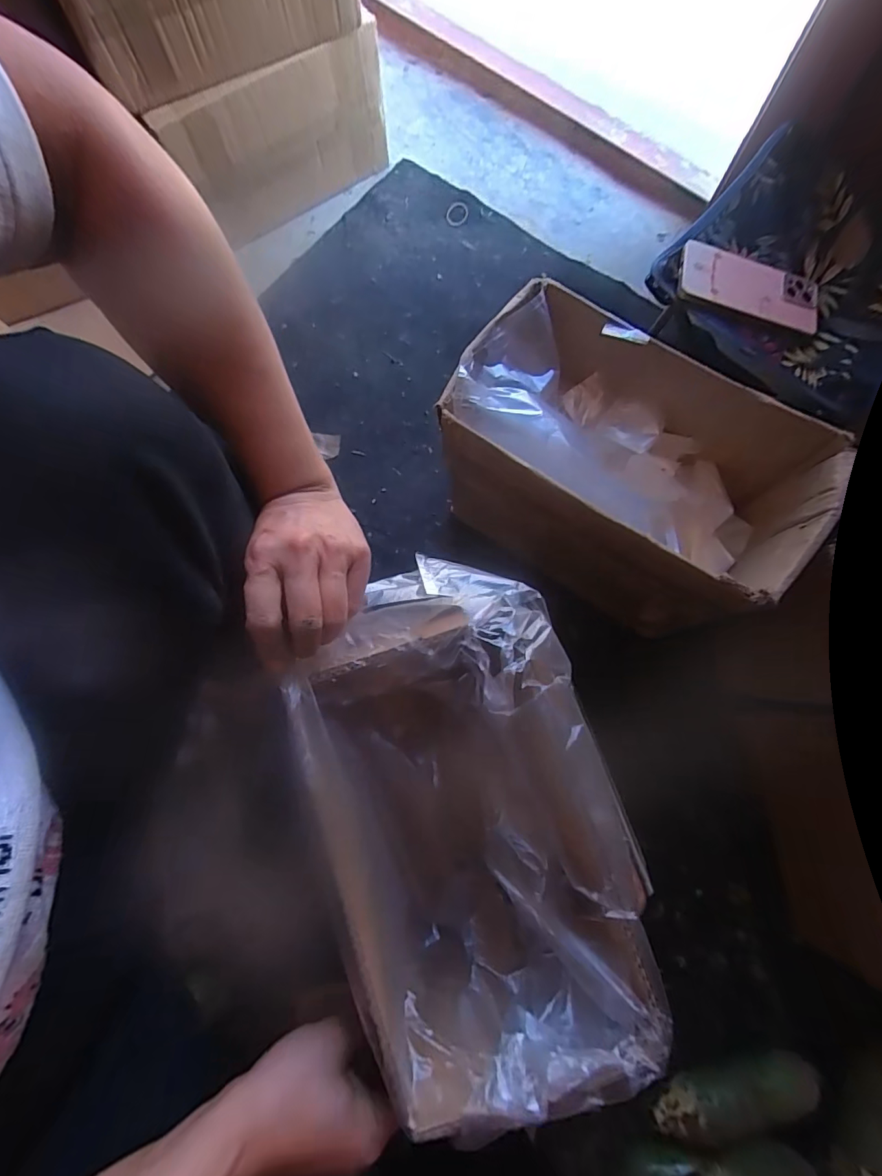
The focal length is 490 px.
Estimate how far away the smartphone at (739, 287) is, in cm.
52.9
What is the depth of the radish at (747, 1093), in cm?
52.2
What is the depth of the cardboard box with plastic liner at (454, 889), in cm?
30.3
